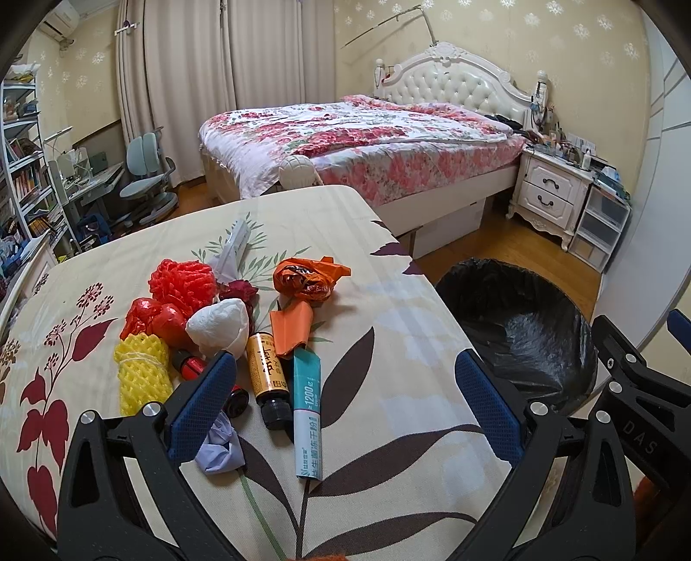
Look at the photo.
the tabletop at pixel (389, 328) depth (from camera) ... 22 centimeters.
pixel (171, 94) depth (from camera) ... 171 centimeters.
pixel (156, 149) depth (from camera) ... 169 centimeters.
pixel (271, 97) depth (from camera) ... 237 centimeters.
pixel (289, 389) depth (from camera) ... 17 centimeters.
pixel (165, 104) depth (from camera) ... 172 centimeters.
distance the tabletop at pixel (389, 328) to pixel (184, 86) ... 295 centimeters.
